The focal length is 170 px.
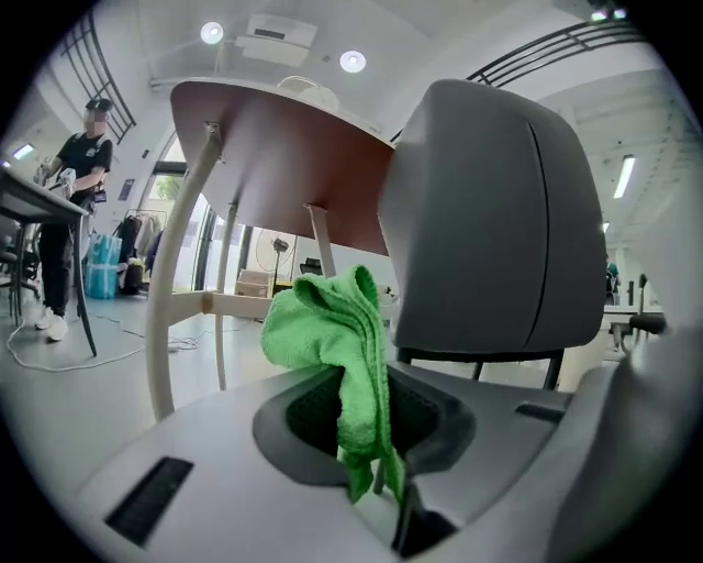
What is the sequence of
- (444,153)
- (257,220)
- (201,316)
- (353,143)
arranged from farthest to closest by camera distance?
1. (201,316)
2. (257,220)
3. (353,143)
4. (444,153)

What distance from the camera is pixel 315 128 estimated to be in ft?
0.66

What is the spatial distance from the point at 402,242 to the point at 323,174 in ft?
0.82

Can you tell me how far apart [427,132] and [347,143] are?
0.449 ft

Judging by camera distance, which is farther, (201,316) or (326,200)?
(201,316)

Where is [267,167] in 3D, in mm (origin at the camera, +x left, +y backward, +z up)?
(184, -289, 241)

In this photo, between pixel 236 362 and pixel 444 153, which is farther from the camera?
pixel 236 362

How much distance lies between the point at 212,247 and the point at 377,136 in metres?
3.59

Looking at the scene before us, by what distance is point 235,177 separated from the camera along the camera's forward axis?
31.0 cm

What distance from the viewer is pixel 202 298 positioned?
12.16 inches

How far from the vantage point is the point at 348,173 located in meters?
0.31

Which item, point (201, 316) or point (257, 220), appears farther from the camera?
point (201, 316)

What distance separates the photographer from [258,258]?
2.96 metres

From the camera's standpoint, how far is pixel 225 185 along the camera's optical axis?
13.20 inches

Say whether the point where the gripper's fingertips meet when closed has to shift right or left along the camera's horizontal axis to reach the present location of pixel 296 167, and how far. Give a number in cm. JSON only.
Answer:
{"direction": "left", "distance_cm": 12.9}

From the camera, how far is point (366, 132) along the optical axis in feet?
0.68

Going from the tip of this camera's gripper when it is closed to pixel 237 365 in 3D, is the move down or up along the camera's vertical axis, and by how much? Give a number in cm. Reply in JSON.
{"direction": "down", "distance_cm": 45.0}

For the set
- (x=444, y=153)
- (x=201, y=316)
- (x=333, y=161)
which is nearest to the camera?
(x=444, y=153)

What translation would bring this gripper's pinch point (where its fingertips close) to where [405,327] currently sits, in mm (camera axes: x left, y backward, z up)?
(-54, -80, -2)

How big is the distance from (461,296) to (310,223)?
0.56m

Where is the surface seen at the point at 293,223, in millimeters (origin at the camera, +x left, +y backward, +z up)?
(232, -597, 219)

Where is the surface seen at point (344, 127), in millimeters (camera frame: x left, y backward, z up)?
(15, -198, 233)

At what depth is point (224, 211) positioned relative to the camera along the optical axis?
486 millimetres

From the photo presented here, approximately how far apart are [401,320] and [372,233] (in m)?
0.51

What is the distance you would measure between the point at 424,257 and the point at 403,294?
0.156 feet

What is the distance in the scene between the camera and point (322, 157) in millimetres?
268

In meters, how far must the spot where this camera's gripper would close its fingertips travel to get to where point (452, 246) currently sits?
0.14
